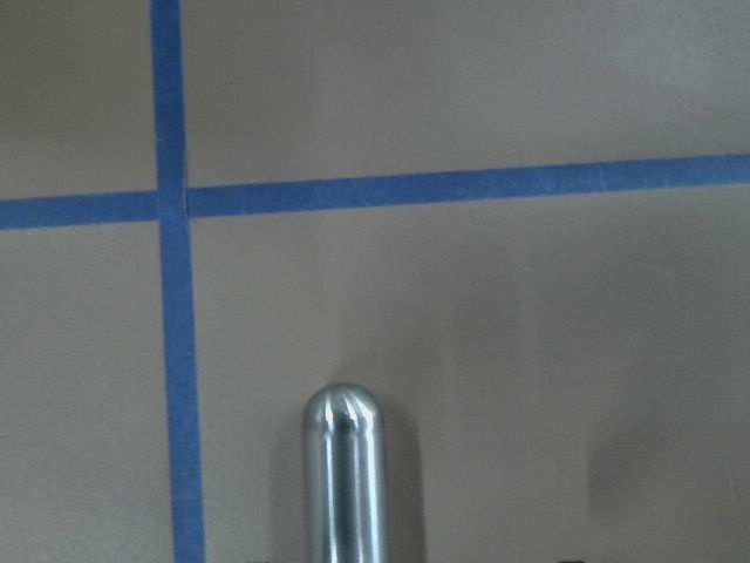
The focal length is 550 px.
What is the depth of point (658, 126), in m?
0.176
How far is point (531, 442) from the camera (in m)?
0.172
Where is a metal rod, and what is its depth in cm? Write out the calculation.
Position in the image: (345, 468)
Endpoints: (306, 475), (383, 472)
Size in the image = sqrt((383 - 306)**2 + (475 - 472)**2) = 77 px
True size ~ 2.4 cm
Depth = focal length * true size / size in the image = 550 * 2.4 / 77 = 17.1 cm
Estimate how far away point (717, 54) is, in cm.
17.8
